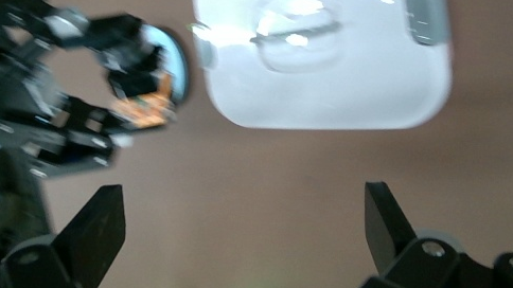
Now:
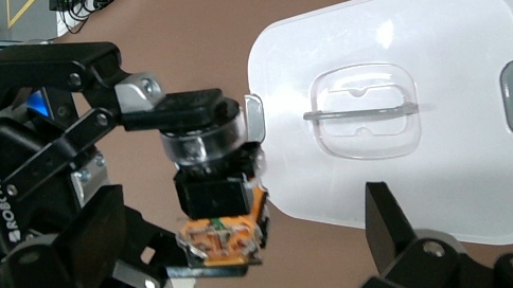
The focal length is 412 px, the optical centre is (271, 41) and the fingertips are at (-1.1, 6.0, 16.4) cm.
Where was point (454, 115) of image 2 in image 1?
[369, 30]
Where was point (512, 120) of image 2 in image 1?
[411, 31]
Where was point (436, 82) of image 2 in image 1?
[355, 3]
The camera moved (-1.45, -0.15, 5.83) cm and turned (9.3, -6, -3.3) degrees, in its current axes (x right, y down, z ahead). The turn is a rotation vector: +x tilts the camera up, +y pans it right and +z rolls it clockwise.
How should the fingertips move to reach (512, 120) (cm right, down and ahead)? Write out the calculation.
In image 1: (411, 31)
Lens distortion: small
With the camera's turn undone = (411, 31) rotated by (-9.3, 6, 3.3) degrees = (461, 109)
Shift in x = 461 - 512 = -51 px
Pixels from centre = 461 - 271 = 190 px
Depth = (focal length * move right - pixels from centre * move ahead) / shift = (412 * (-1.45) - 190 * 5.83) / (-51) = (-597.4 - 1107.7) / (-51) = -1705.1 / (-51) = 33.4 cm
Right of the camera: about 19.7 cm
Down from the camera: about 6.5 cm
Offset = (right, down, depth) - fingertips = (19.7, 6.5, 33.4) - (-1.1, 6.0, 16.4) = (20.8, 0.5, 17.0) cm
If I closed now, would that point be between the fingertips? no
